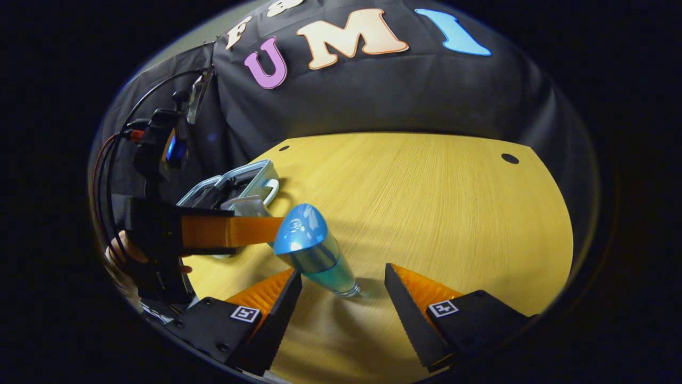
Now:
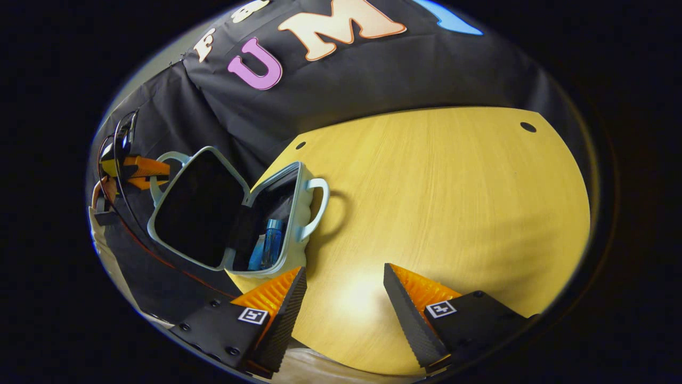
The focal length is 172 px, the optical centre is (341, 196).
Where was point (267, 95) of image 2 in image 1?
[268, 95]
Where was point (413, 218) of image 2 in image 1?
[346, 227]
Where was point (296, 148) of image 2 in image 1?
[279, 150]
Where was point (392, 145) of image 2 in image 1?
[359, 159]
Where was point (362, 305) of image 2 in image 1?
hidden
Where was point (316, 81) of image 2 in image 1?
[312, 89]
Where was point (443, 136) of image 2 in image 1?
[411, 157]
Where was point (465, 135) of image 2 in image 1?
[435, 158]
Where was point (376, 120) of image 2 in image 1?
[357, 136]
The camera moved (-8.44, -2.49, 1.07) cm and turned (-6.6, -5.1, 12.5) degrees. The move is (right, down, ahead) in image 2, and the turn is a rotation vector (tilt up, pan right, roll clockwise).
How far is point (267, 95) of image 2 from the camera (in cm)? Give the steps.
Match in image 1: (268, 95)
Lens distortion: too large to triangulate
Depth ≈ 64.4 cm
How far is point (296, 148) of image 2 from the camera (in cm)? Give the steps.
Match in image 1: (279, 150)
Lens distortion: too large to triangulate
Depth ≈ 78.8 cm
